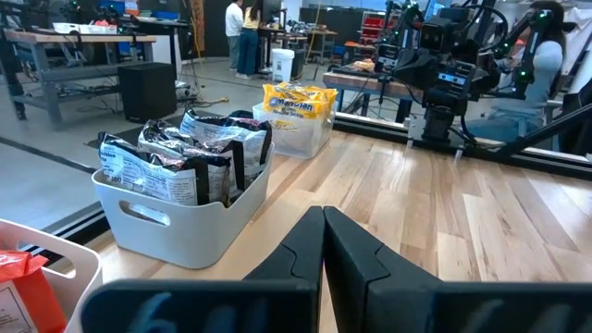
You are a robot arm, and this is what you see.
Question: What is the true 3D distance from the surface at (439,50) to the surface at (335,121)?
Options: 12.4 inches | 23.6 inches
Answer: 12.4 inches

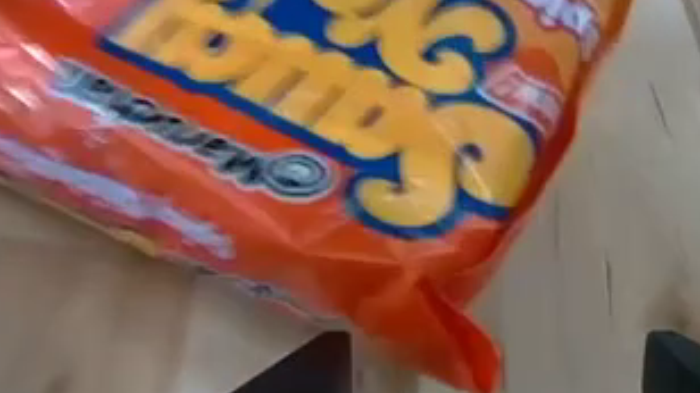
Question: What is the true 3D distance from the surface at (142,166) to the surface at (376,266)?
Options: 2.4 inches | 1.6 inches
Answer: 1.6 inches

